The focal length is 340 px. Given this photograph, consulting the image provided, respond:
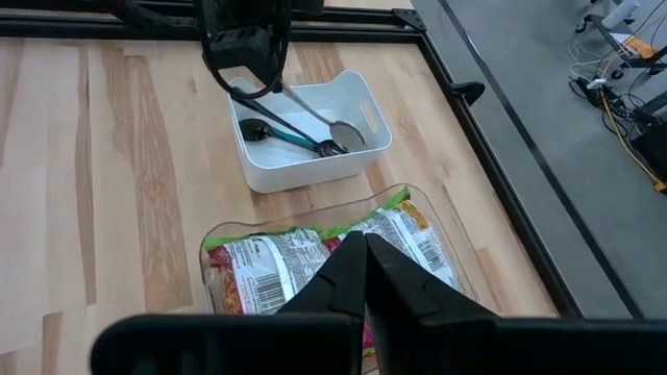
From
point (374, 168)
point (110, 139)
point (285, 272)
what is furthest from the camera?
point (374, 168)

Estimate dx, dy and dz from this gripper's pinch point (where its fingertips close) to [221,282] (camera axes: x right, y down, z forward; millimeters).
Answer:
(-107, 61, 180)

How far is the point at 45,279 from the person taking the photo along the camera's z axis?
34.2 centimetres

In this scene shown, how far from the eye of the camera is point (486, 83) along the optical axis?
237.8 centimetres

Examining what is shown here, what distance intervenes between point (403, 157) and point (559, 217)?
6.155ft

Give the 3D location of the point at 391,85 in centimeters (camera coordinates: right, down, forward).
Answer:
(10.6, -19.3, 62.9)

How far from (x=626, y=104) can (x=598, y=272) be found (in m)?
1.681

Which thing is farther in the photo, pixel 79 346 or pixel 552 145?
pixel 552 145

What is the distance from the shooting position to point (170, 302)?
0.365 m

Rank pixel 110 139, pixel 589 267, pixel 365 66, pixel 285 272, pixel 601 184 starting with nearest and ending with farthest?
pixel 285 272 → pixel 110 139 → pixel 365 66 → pixel 589 267 → pixel 601 184

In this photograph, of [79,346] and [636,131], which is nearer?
[79,346]

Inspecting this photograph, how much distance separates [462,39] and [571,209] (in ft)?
4.742

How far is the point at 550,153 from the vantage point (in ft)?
7.306

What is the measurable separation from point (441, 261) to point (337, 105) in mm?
308

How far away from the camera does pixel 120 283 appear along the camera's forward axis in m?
0.359

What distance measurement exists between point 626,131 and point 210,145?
324.1cm

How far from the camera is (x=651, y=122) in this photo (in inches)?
104.20

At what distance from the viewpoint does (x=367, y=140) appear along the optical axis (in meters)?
0.500

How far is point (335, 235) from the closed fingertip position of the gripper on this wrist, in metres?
0.223

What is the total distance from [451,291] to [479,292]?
0.471 metres

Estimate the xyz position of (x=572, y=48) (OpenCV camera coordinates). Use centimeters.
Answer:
(211.9, -125.6, 298.2)

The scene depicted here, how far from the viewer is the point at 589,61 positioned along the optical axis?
2.880 m

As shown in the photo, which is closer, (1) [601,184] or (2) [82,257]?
(2) [82,257]

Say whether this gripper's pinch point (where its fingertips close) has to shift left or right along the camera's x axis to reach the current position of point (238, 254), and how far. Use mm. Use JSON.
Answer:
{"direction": "left", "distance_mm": 92}

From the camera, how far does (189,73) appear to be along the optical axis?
51.0 centimetres

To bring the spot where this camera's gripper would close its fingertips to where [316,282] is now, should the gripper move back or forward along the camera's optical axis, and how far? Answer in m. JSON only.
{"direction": "back", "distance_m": 0.039}

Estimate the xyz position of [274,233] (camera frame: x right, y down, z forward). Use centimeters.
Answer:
(-5.7, 4.2, 32.4)
